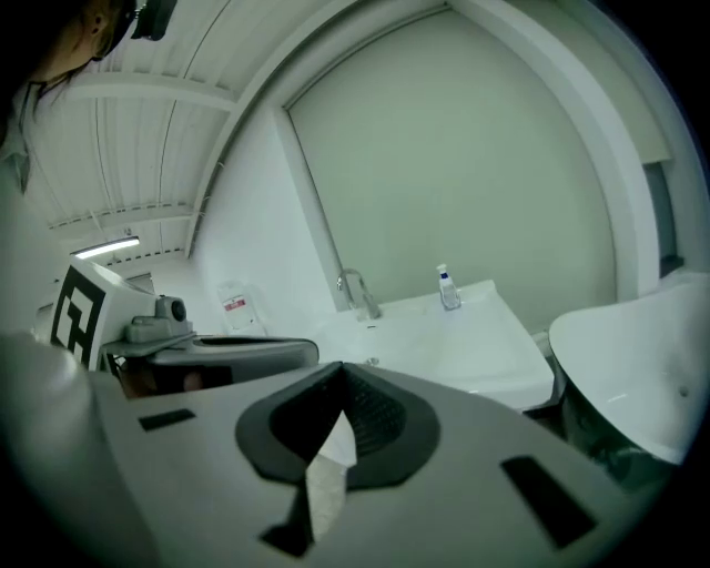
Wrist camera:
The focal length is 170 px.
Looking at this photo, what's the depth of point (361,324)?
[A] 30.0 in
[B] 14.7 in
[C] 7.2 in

[A] 30.0 in

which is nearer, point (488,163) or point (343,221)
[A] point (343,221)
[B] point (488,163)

[B] point (488,163)

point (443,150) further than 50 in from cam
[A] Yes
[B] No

[B] No

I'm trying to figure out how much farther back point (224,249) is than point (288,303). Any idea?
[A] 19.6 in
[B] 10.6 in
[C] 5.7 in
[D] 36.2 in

[A] 19.6 in

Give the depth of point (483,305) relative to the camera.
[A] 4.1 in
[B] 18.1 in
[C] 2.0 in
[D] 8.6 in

[B] 18.1 in

